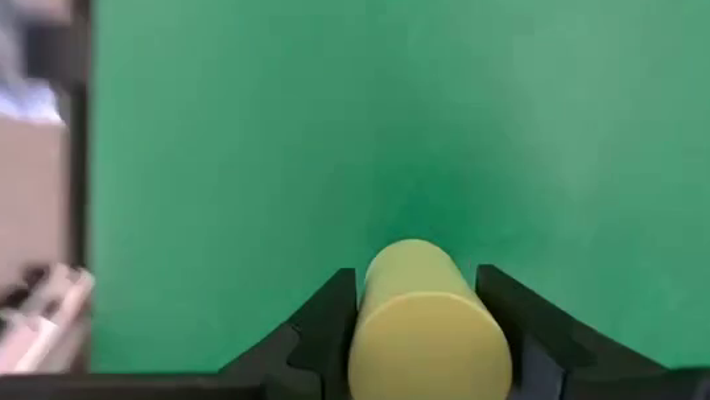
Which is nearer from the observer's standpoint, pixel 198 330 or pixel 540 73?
pixel 540 73

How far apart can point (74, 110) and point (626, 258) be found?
0.204 m

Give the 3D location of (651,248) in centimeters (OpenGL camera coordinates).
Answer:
(9.0, -1.5, -12.6)

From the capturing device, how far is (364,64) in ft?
0.466

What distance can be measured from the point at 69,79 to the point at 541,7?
0.170 m

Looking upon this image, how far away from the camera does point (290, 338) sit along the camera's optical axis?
0.068 metres

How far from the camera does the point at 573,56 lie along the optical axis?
5.01 inches

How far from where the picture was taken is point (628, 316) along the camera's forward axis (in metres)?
0.129

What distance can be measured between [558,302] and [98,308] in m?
0.175

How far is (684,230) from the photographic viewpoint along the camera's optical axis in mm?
124

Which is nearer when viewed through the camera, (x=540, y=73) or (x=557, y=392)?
(x=557, y=392)

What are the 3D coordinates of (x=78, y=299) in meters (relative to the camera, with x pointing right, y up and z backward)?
(-0.111, -0.040, -0.172)

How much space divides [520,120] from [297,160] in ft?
0.245

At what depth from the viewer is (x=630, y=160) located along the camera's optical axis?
12.6 cm

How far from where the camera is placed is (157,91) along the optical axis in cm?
16.0

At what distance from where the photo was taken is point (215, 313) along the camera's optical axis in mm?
163

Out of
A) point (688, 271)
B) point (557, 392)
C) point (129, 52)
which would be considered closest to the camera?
point (557, 392)

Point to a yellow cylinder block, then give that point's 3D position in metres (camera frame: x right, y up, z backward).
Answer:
(426, 350), at (0.013, -0.026, -0.074)
